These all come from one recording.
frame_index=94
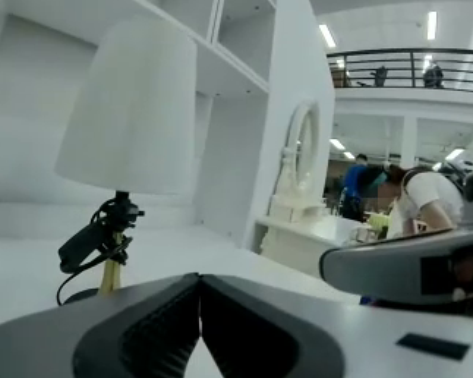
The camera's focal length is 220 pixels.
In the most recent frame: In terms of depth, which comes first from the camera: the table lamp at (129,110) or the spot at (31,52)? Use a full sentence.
Depth-wise, of the table lamp at (129,110) and the spot at (31,52), the nearer is the table lamp at (129,110).
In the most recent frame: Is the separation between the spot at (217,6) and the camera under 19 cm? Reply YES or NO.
NO
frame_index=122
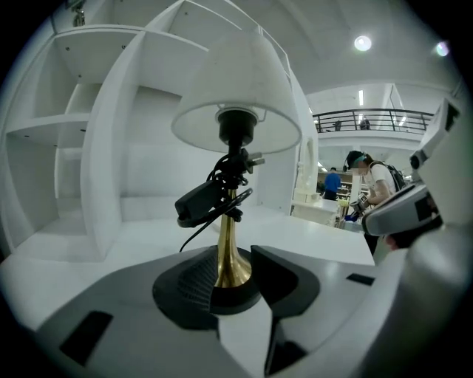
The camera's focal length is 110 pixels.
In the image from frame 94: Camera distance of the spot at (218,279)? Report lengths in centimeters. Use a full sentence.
The estimated depth of the spot at (218,279) from the camera is 10.5 cm.
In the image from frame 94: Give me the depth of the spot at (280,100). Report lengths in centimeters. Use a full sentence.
The distance from the camera to the spot at (280,100) is 120.4 cm.
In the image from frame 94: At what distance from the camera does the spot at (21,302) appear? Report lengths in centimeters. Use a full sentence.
Seen from the camera, the spot at (21,302) lies at a depth of 21.8 cm.
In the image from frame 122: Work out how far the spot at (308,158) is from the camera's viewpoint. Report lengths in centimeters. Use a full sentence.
Along the camera's viewing axis, the spot at (308,158) is 139.1 cm out.
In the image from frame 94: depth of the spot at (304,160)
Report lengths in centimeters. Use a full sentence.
In camera coordinates, the spot at (304,160) has a depth of 169.4 cm.
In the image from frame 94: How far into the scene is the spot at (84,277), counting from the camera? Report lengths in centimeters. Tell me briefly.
The depth of the spot at (84,277) is 33.4 cm.
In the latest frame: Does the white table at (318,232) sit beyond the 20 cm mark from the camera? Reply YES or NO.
YES
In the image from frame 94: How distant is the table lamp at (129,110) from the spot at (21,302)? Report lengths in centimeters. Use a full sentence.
The straight-line distance between the spot at (21,302) and the table lamp at (129,110) is 32.9 cm.
